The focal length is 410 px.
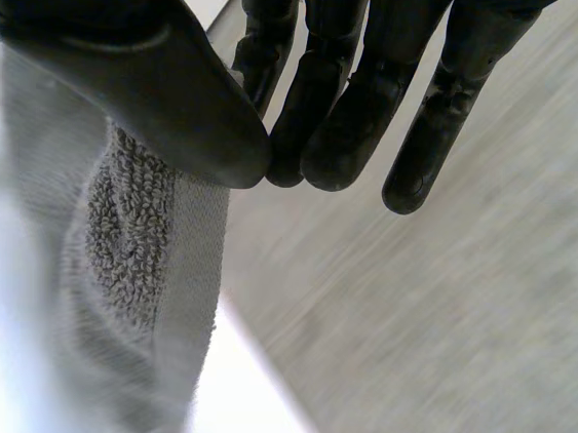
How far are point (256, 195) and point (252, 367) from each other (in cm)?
29.2

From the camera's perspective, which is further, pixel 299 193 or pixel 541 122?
pixel 299 193

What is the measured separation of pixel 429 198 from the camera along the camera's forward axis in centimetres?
57.7

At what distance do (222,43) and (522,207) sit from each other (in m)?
0.646

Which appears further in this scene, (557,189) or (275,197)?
(275,197)

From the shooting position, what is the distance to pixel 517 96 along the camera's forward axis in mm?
538

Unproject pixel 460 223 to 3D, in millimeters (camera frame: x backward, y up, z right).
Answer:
(-552, -9, 232)

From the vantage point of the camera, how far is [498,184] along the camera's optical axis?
53.5 centimetres

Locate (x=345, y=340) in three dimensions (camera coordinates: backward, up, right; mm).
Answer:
(-606, -185, 84)

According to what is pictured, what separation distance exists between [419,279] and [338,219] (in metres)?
0.153

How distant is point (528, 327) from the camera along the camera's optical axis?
1.622 ft

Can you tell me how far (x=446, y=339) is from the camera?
21.17 inches

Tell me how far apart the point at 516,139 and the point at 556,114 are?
5.2 cm

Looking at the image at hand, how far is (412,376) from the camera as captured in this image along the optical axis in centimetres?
55.1

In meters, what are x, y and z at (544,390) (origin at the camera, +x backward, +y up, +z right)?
(-0.476, -0.204, 0.299)

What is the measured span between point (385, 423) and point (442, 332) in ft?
0.492

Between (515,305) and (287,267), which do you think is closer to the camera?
(515,305)

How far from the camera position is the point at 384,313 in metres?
0.583

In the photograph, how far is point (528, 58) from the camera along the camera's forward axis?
53.9cm

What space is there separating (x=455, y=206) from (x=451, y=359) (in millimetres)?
203

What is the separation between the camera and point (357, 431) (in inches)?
22.61
